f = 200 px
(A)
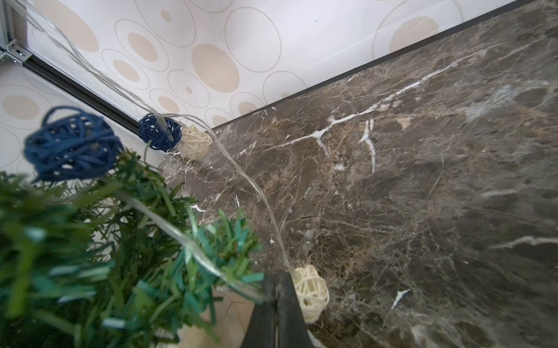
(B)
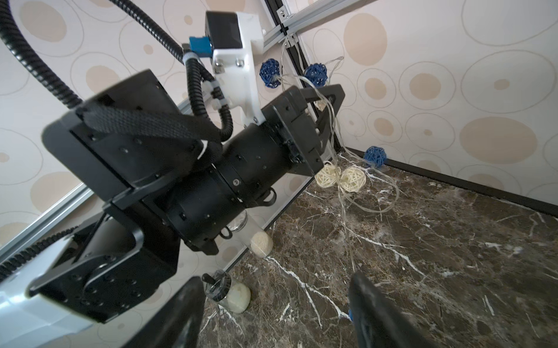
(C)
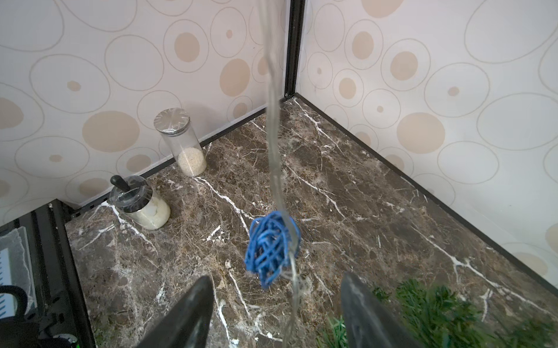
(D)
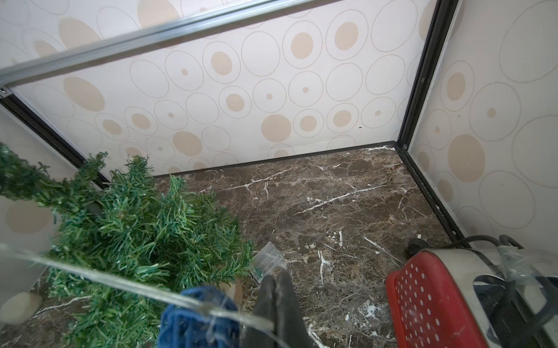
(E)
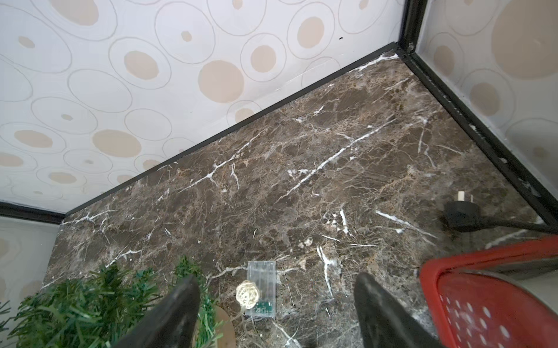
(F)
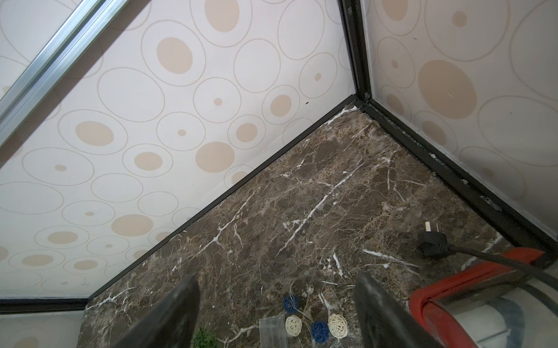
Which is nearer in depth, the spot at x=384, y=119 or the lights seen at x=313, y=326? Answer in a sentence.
Out of the spot at x=384, y=119 and the lights seen at x=313, y=326, closest to the camera is the lights seen at x=313, y=326.
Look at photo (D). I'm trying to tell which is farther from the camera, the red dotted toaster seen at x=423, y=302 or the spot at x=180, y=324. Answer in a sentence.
From the camera's viewpoint, the farther of the red dotted toaster seen at x=423, y=302 and the spot at x=180, y=324 is the red dotted toaster seen at x=423, y=302.
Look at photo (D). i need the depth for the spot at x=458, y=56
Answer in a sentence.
Looking through the camera, the spot at x=458, y=56 is about 45.0 cm away.
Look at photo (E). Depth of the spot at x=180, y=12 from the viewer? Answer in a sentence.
The distance between the lens and the spot at x=180, y=12 is 33.8 cm.
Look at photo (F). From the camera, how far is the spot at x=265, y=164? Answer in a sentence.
As far as I can tell, the spot at x=265, y=164 is 60.3 cm from the camera.
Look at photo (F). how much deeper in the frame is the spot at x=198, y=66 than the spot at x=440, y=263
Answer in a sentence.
Relative to the spot at x=440, y=263, the spot at x=198, y=66 is further back by 6.6 cm.
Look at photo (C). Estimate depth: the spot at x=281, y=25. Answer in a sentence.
Looking through the camera, the spot at x=281, y=25 is about 58.0 cm away.
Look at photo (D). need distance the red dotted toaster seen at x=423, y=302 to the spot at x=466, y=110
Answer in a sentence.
The vector from the red dotted toaster seen at x=423, y=302 to the spot at x=466, y=110 has a length of 41.2 cm.
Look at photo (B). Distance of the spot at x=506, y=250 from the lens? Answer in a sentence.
The camera sees the spot at x=506, y=250 at a depth of 34.8 cm.
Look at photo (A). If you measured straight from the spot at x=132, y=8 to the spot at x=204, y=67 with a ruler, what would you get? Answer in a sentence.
From the spot at x=132, y=8 to the spot at x=204, y=67 it is 14.0 cm.
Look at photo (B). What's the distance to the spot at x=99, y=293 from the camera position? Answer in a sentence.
Relative to the camera, the spot at x=99, y=293 sits at a depth of 13.4 cm.
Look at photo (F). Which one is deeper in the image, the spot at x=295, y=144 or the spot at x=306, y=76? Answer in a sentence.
Between the spot at x=306, y=76 and the spot at x=295, y=144, the more distant from the lens is the spot at x=295, y=144.
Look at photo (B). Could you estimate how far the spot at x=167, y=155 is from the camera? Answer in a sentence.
As far as I can tell, the spot at x=167, y=155 is 12.2 cm from the camera.
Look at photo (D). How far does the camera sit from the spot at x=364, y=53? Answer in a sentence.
The distance between the camera and the spot at x=364, y=53 comes out to 52.6 cm.
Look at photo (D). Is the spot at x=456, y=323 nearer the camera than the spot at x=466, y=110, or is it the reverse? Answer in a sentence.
Of the spot at x=456, y=323 and the spot at x=466, y=110, nearest the camera position is the spot at x=456, y=323.
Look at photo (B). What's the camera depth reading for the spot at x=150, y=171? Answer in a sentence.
The spot at x=150, y=171 lies at roughly 12.1 cm from the camera.
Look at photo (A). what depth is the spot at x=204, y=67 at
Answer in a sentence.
The photo places the spot at x=204, y=67 at a depth of 41.6 cm.
